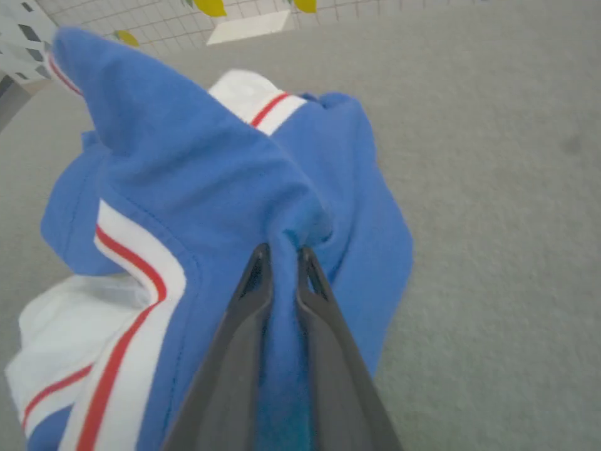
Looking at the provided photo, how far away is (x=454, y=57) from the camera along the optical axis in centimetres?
22.3

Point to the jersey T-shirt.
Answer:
[197,163]

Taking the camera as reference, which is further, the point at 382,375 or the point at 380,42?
the point at 380,42

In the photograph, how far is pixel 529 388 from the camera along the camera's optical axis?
0.127 m

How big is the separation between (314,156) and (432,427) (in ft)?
0.422

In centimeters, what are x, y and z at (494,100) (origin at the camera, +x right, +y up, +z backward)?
(11.7, 7.6, -19.5)

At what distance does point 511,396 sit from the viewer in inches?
5.00

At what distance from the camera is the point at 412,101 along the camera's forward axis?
0.210 m

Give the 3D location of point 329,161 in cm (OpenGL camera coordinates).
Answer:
(1.4, 3.2, -15.6)

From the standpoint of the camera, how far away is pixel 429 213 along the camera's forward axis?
6.62 inches

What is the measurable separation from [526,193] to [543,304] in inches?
2.20

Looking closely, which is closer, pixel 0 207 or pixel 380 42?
pixel 380 42

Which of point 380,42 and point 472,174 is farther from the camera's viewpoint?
point 380,42

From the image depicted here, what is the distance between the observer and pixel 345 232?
14.1cm

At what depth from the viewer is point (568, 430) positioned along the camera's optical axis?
119 millimetres

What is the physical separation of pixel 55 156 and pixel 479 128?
0.383 metres

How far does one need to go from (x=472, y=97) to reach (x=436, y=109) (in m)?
0.023

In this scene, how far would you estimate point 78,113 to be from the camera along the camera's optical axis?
33.6 cm
